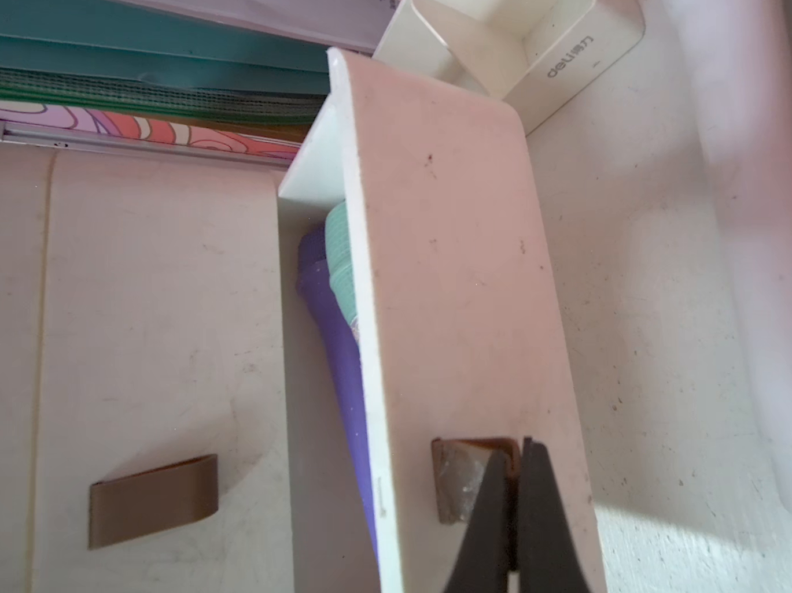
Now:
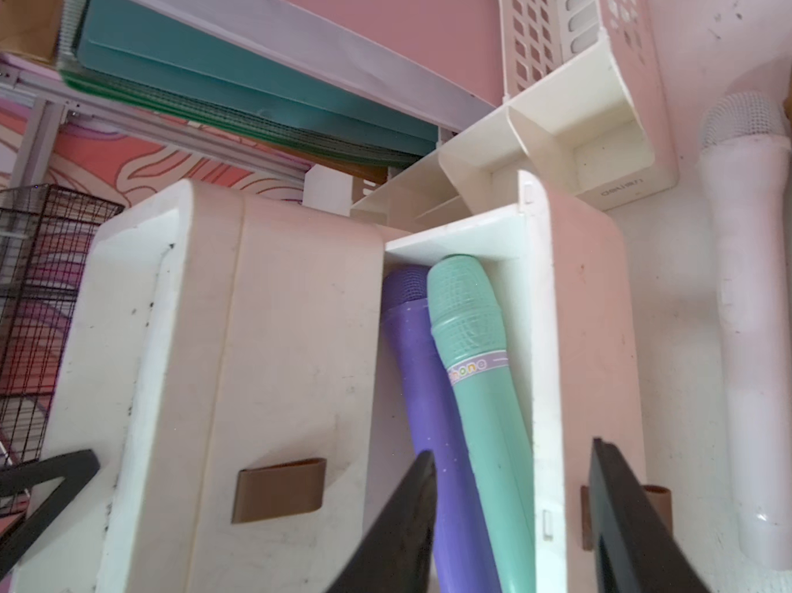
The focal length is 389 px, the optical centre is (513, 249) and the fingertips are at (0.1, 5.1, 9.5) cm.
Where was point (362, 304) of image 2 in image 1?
[252, 264]
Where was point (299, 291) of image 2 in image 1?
[154, 258]
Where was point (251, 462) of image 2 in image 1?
[109, 472]
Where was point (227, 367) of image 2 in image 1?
[56, 361]
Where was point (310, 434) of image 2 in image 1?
[196, 427]
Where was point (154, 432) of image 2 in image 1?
out of view
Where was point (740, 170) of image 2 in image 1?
out of view
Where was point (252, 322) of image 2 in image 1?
[87, 303]
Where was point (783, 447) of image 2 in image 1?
out of view
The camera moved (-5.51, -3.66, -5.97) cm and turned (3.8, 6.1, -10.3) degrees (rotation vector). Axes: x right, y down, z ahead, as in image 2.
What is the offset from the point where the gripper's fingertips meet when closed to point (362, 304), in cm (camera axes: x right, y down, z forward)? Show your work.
Match in image 1: (252, 264)
Lens distortion: small
With the camera's turn undone = (252, 264) rotated by (-3.8, -6.1, 10.3) degrees = (186, 237)
Parallax in x = 186 - 362 = -176 px
Pixels from centre = 186 - 513 = -327 px
Depth = (focal length · move right - pixels from centre · move ahead) / parallax = (389 · (-5.51) - (-327) · (-5.97)) / (-176) = (-2143.39 - 1952.19) / (-176) = -4095.58 / (-176) = 23.3 cm
Right of the camera ≈ -9.0 cm
Down from the camera ≈ 3.0 cm
Offset = (right, down, depth) - fingertips = (-9.0, 3.0, 23.3) - (0.1, 5.1, 9.5) = (-9.1, -2.1, 13.8) cm
If I closed now, would that point be between the fingertips? no
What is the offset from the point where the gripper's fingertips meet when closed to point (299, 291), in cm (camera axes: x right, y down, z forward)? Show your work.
Match in image 1: (154, 258)
Lens distortion: small
With the camera's turn undone = (154, 258) rotated by (-3.8, -6.1, 10.3) degrees = (72, 211)
Parallax in x = 72 - 299 = -227 px
Pixels from centre = 72 - 513 = -441 px
Depth = (focal length · move right - pixels from centre · move ahead) / parallax = (389 · (-5.51) - (-441) · (-5.97)) / (-227) = (-2143.39 - 2632.77) / (-227) = -4776.16 / (-227) = 21.0 cm
Right of the camera ≈ -11.5 cm
Down from the camera ≈ 2.1 cm
Offset = (right, down, depth) - fingertips = (-11.5, 2.1, 21.0) - (0.1, 5.1, 9.5) = (-11.6, -3.0, 11.5) cm
If I closed now, would that point be between the fingertips? no
